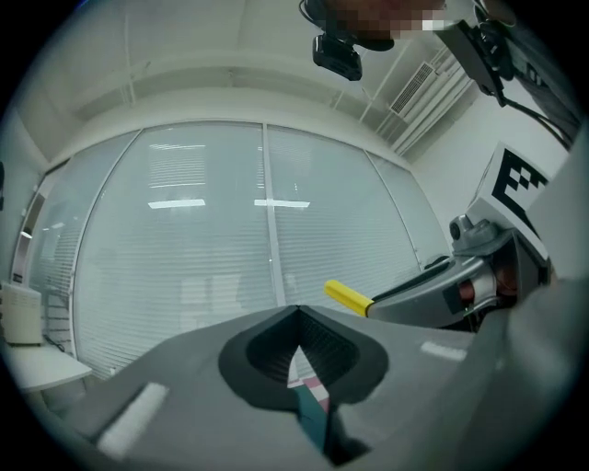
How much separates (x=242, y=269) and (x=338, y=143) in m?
1.318

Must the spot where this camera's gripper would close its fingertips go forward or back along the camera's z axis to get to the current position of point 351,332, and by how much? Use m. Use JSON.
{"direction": "back", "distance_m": 0.047}

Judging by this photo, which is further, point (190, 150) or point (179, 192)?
point (190, 150)

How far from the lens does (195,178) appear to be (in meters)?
0.573

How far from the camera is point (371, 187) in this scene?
995mm

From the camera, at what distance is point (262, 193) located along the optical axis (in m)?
0.655

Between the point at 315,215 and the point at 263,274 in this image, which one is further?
the point at 315,215

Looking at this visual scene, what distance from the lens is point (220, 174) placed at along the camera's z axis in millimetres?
626

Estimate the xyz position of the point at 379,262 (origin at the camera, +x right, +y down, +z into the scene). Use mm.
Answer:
(482, 153, 716)

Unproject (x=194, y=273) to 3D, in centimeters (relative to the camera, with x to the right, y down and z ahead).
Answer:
(-36.4, 13.7, 42.9)

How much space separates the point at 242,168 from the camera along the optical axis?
68.1 centimetres

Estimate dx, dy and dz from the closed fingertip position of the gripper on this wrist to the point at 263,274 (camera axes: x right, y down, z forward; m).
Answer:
(-0.128, 0.094, 0.401)

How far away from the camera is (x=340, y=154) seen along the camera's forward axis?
1055 mm

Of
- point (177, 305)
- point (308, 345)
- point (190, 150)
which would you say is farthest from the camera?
point (190, 150)

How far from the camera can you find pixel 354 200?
2.813 ft

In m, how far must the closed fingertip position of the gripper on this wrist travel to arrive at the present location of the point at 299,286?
0.454

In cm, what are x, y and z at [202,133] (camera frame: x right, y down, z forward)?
(-63.3, -69.6, 70.9)

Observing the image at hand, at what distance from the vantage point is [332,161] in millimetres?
964

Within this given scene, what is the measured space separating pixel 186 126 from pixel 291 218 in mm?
1069

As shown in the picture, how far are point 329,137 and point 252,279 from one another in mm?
1330

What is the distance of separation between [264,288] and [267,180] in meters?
0.529

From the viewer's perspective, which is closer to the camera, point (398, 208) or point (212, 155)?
point (212, 155)

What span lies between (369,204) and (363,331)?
998 millimetres

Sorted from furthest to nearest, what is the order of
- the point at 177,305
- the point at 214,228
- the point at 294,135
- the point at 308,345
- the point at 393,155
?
the point at 393,155 → the point at 294,135 → the point at 214,228 → the point at 177,305 → the point at 308,345

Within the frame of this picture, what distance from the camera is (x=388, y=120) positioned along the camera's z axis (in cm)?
159.3

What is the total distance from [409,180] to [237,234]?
2074mm

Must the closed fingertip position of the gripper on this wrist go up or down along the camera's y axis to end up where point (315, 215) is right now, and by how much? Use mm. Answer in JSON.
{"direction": "up", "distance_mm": 158}
